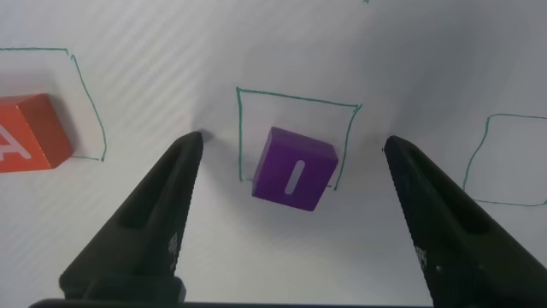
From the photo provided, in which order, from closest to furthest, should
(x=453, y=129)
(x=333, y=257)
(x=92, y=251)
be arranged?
1. (x=92, y=251)
2. (x=453, y=129)
3. (x=333, y=257)

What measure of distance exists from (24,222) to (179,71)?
0.126 m

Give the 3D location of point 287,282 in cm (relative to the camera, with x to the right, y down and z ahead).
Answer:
(1.0, 7.8, 17.3)

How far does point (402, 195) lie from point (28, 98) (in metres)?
0.156

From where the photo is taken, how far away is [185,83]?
0.377ft

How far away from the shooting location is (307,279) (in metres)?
0.171

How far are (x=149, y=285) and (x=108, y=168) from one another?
0.089 metres

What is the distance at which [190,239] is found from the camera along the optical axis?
6.14 inches

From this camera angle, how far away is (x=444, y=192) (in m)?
0.094

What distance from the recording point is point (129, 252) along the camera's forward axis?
7.2cm

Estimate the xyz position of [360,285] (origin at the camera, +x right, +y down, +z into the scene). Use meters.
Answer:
(0.056, 0.081, 0.174)

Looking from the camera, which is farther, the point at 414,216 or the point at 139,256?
the point at 414,216

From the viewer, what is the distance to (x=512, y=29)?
0.105 metres

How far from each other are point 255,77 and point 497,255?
9.8 cm

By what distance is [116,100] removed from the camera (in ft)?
0.388

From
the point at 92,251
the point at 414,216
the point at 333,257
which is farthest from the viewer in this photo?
the point at 333,257

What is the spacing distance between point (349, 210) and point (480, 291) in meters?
0.078

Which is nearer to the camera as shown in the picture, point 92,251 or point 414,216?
point 92,251

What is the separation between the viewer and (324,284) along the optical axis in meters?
0.174

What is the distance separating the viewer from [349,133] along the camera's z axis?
0.412ft

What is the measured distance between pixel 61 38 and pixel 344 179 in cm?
13.4

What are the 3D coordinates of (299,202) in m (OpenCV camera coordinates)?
(0.013, 0.020, 0.125)

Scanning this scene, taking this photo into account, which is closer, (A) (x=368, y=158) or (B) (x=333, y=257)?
(A) (x=368, y=158)
